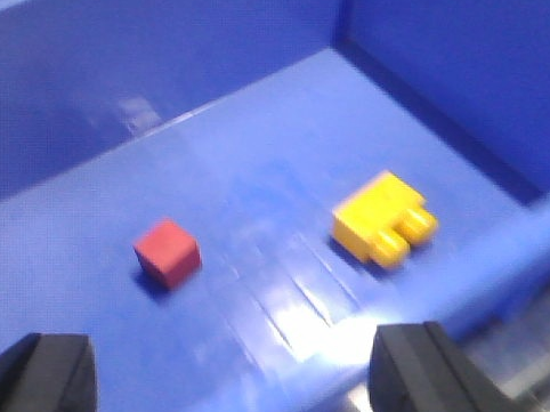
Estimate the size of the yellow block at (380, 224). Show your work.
Actual span: about 6.7 cm
Opposite edges: (349, 251), (418, 193)
Apparent span = sqrt((418 - 349)^2 + (251 - 193)^2) = 90 px
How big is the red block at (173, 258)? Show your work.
Actual span: about 4.5 cm
Opposite edges: (149, 232), (189, 276)
Apparent span = sqrt((189 - 149)^2 + (276 - 232)^2) = 59 px
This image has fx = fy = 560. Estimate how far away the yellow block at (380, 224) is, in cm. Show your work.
Depth = focal length * actual span / apparent span = 560 * 6.7 / 90 = 41.7 cm
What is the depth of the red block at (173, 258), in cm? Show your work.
Depth = focal length * actual span / apparent span = 560 * 4.5 / 59 = 42.7 cm
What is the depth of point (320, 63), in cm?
57.2
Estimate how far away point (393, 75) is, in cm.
54.4
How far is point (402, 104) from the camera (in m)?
0.524
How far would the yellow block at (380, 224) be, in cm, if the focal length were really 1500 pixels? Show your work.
Depth = focal length * actual span / apparent span = 1500 * 6.7 / 90 = 111.7 cm
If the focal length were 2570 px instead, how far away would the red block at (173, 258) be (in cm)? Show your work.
Depth = focal length * actual span / apparent span = 2570 * 4.5 / 59 = 196.0 cm
